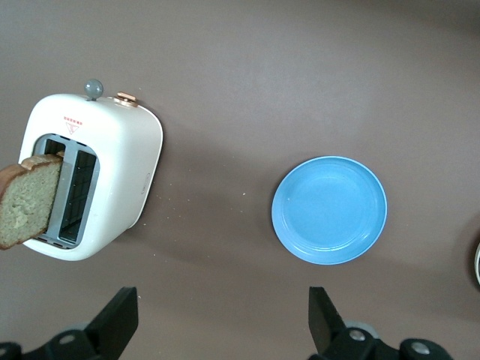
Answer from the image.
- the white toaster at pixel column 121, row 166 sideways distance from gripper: Left by 15 centimetres
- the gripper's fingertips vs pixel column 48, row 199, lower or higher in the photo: Lower
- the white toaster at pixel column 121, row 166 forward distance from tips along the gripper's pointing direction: 22 centimetres
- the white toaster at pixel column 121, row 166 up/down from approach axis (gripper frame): Up by 7 centimetres
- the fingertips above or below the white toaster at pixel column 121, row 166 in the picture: Below
